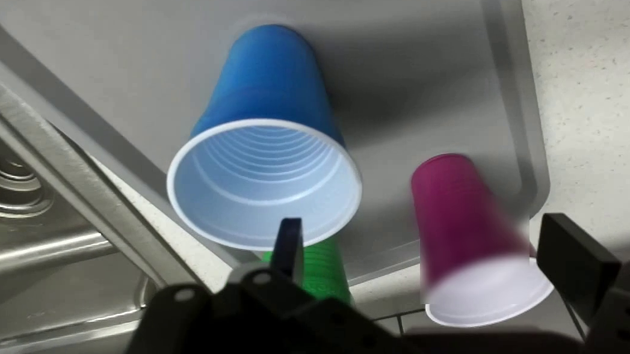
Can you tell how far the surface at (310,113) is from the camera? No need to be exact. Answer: 0.20 metres.
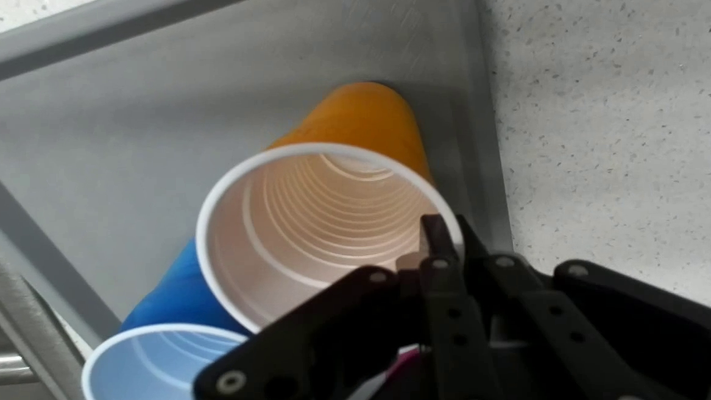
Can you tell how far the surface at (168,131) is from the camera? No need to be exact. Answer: 0.25 metres.
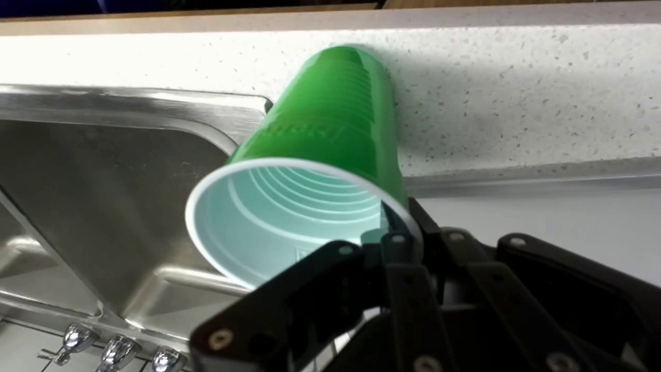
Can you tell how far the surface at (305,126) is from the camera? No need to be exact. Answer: 0.14 metres.
